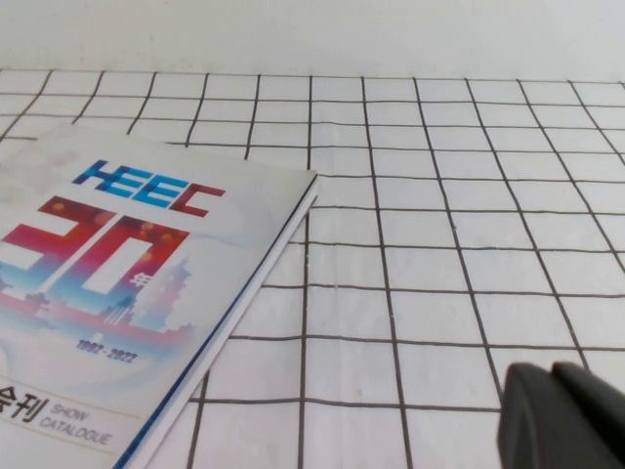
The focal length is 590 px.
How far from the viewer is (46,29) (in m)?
0.53

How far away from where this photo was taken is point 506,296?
33.9 cm

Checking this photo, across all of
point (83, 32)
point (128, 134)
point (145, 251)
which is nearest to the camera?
point (145, 251)

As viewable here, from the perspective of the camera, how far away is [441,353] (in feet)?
1.00

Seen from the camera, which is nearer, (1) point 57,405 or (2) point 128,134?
(1) point 57,405

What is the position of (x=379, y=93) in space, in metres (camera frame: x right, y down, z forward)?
(0.062, -0.138, 0.533)

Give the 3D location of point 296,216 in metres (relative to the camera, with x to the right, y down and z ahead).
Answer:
(-0.009, -0.020, 0.384)

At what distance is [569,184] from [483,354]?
18.7 cm

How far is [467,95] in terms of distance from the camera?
0.54m

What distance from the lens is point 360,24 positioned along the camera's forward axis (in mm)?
525

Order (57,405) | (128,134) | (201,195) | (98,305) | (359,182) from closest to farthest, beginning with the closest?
(57,405)
(98,305)
(201,195)
(359,182)
(128,134)

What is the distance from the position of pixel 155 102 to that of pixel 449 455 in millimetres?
381

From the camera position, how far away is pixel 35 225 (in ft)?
1.19

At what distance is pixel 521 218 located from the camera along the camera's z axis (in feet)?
1.31

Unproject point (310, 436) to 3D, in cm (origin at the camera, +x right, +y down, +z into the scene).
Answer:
(0.0, 8.5, 26.7)

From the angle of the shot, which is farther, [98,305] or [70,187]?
[70,187]

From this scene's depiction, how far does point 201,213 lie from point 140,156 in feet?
0.29

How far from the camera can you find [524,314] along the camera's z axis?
12.95 inches

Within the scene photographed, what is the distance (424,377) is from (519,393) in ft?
0.63

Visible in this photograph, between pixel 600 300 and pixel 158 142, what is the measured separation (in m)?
0.32

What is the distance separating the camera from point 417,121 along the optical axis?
49.5 cm

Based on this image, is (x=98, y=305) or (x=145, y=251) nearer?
(x=98, y=305)

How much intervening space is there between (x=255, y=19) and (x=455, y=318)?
33.4 centimetres
